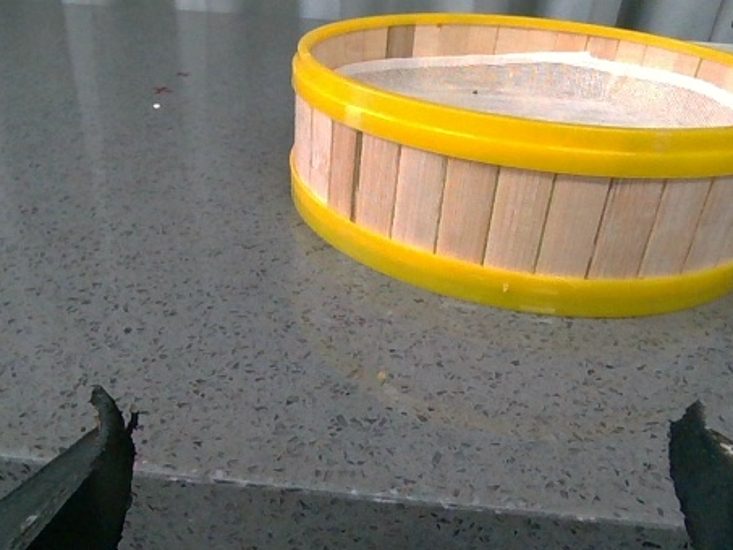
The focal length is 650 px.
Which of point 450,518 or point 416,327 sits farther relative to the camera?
point 416,327

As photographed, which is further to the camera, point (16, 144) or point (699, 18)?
point (699, 18)

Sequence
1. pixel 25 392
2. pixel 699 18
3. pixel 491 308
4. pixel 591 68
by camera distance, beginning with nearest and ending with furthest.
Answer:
pixel 25 392, pixel 491 308, pixel 591 68, pixel 699 18

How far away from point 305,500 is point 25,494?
9.4 cm

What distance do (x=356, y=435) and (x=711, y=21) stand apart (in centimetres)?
75.2

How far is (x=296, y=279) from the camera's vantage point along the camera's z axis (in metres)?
0.25

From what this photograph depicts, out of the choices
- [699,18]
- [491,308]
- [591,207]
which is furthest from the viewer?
[699,18]

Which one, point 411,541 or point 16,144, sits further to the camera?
point 16,144

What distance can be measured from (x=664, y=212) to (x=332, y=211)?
0.12 m

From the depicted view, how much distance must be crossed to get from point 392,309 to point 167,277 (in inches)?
3.36

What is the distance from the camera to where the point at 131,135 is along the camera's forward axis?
376mm

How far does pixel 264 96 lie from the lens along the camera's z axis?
464 mm

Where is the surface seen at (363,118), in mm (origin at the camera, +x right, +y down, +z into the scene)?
(-1, -54, 229)

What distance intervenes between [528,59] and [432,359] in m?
0.26

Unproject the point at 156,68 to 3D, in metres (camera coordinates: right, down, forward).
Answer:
(-0.169, -0.166, 0.519)

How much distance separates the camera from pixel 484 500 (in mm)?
160

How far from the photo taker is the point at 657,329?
23.3cm

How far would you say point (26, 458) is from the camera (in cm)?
16.0

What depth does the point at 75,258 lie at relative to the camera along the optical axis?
248 millimetres

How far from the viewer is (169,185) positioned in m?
0.32

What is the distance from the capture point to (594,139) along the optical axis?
203mm

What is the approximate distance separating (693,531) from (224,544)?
4.67 inches

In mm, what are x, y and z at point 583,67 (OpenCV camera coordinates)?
(127, -122, 390)
